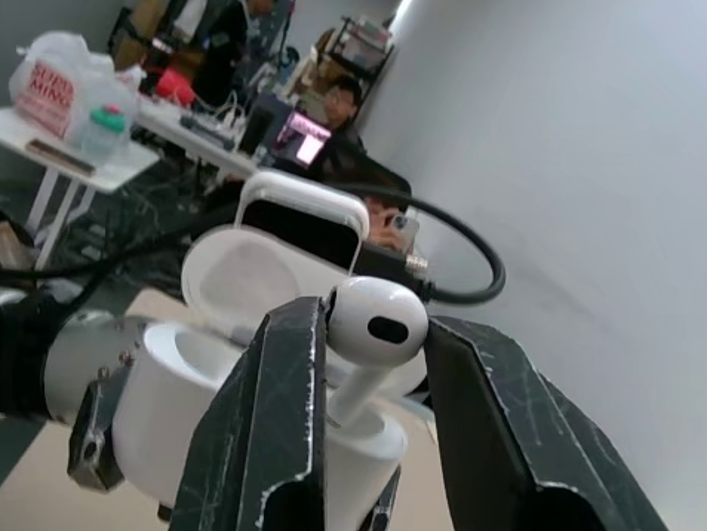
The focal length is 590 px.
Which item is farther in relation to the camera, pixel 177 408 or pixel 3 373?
pixel 3 373

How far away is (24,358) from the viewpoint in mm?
264

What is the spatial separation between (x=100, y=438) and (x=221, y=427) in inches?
4.92

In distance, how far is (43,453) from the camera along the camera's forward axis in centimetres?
36.9

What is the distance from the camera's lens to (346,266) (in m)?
0.19

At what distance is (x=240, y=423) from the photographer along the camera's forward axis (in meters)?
0.06

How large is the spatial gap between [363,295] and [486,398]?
3.9cm

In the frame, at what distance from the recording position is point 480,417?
7.0 centimetres

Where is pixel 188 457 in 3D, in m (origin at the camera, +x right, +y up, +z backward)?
(-0.018, -0.021, -0.062)

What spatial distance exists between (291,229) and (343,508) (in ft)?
0.29

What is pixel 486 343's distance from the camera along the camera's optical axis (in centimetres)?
7.9

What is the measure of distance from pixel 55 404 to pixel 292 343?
23.3 cm

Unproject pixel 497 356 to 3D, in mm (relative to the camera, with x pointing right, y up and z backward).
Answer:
(19, -12, -76)

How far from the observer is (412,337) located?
0.341ft

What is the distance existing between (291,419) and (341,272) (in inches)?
5.14

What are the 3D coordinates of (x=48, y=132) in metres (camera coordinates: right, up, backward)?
(-0.802, 0.349, -1.524)

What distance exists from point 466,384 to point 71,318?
25.2 cm

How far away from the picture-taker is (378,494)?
0.15m

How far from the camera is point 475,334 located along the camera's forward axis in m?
0.08
